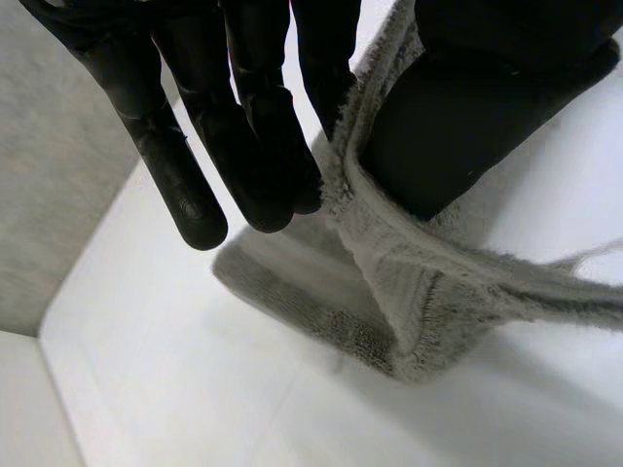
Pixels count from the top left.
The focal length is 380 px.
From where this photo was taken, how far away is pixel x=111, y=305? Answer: 53.6 cm
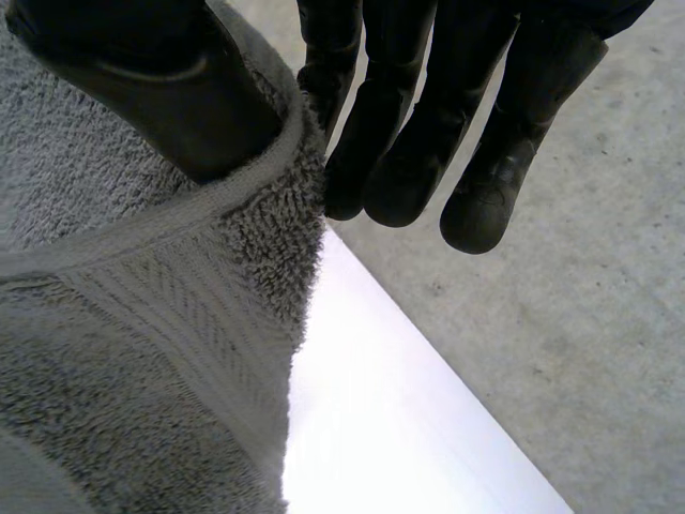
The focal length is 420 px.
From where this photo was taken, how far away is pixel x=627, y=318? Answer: 59.5 cm
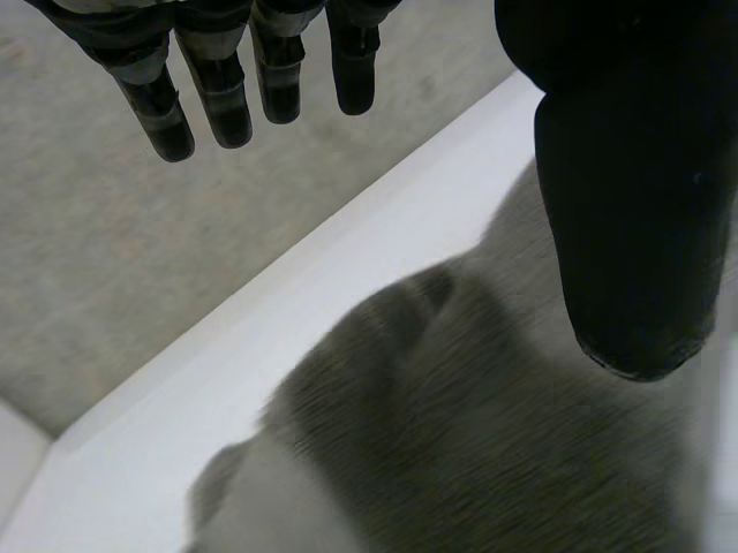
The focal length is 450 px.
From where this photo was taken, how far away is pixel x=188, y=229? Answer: 65.8 cm
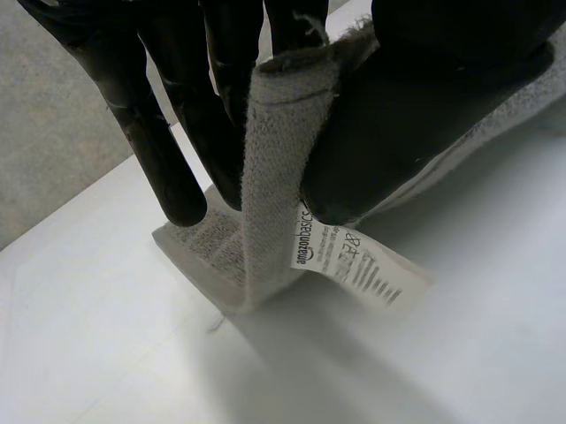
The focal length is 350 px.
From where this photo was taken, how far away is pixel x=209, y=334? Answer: 26.4 cm
